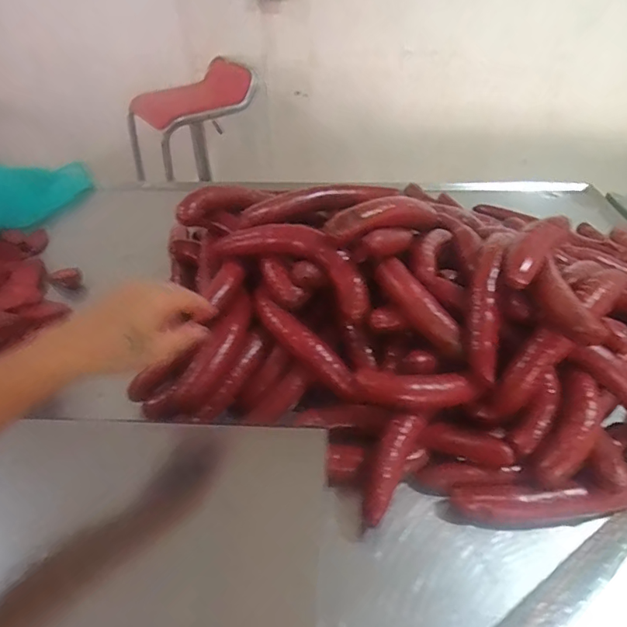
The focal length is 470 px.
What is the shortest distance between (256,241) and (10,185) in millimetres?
690

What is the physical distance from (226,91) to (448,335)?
5.601 feet

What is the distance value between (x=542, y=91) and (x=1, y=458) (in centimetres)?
245.8

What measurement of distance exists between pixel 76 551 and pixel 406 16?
223.3 cm

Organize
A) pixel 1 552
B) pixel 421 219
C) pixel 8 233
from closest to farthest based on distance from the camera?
1. pixel 1 552
2. pixel 421 219
3. pixel 8 233

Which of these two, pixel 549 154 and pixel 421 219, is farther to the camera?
pixel 549 154

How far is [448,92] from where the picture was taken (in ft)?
7.090

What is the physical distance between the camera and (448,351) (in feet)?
1.888

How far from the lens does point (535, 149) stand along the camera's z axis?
231.2 cm

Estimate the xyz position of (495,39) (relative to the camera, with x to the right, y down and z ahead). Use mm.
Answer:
(792, -1194, 2039)

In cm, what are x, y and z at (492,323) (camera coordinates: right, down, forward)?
(20.6, 1.1, 54.0)

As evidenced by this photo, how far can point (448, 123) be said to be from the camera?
2243 millimetres

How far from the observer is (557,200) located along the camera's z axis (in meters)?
1.132

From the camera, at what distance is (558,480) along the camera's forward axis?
49.4cm

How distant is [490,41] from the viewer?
80.56 inches

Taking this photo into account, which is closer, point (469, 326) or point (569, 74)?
point (469, 326)

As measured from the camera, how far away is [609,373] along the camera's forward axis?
53.2cm

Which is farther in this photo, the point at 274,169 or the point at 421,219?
the point at 274,169

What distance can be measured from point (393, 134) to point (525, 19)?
2.298ft

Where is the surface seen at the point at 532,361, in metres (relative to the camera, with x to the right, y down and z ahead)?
(0.244, 0.053, 0.521)

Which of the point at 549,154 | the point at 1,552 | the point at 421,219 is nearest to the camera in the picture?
the point at 1,552

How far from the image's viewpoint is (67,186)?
1.096m

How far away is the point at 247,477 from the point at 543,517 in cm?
33.3
